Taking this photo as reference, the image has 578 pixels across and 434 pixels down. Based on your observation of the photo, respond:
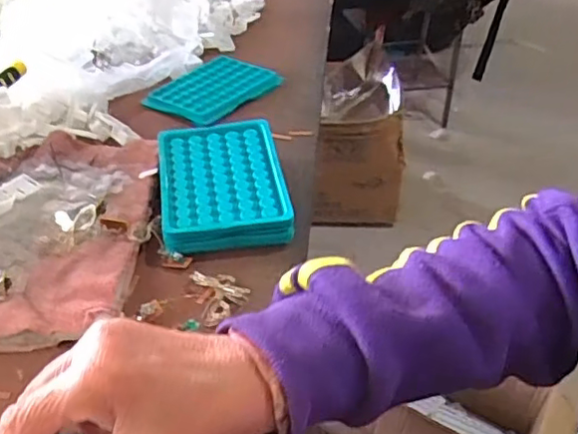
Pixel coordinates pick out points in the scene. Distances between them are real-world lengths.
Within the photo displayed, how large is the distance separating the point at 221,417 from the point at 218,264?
0.202 meters

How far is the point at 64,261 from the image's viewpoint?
1.393 ft

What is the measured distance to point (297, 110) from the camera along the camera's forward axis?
24.60 inches

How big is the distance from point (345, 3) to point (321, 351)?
1.599 meters

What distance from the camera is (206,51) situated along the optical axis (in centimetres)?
73.3

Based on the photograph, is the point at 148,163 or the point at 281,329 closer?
the point at 281,329

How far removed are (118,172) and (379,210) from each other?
114.2 centimetres

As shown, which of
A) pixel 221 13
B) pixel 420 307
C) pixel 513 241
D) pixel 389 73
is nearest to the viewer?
pixel 420 307

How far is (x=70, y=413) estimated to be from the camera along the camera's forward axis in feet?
0.777

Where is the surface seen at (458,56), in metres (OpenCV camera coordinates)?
(0.623, -0.594, 2.445)

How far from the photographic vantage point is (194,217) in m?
0.453

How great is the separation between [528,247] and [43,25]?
1.900 feet

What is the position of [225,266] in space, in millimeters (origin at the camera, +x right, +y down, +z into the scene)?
(-47, 37, 447)

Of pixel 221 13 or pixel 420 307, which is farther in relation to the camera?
pixel 221 13

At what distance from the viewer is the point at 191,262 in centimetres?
44.4

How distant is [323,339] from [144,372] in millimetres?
85

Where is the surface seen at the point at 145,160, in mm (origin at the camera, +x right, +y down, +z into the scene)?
(-128, -51, 540)

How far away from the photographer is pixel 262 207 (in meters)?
0.461

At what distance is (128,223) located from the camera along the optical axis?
1.506ft

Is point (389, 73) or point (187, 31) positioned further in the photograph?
point (389, 73)

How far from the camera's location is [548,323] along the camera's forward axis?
1.045ft

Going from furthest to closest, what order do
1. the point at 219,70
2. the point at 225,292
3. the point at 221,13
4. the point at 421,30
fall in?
1. the point at 421,30
2. the point at 221,13
3. the point at 219,70
4. the point at 225,292

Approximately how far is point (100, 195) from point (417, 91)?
5.770ft
